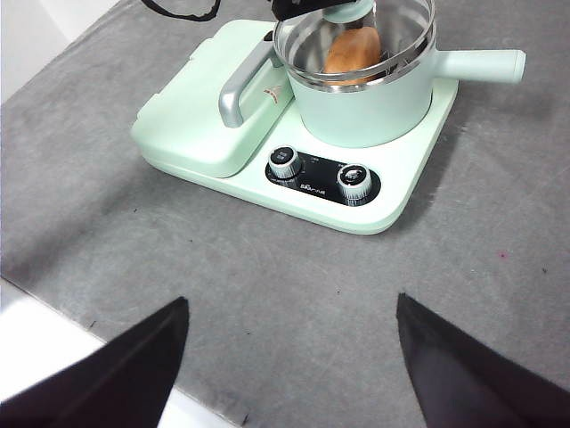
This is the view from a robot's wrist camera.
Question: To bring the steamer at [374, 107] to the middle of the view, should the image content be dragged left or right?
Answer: left

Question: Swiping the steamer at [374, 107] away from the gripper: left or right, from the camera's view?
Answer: right

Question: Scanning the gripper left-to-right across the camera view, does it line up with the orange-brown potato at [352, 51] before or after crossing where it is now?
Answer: after

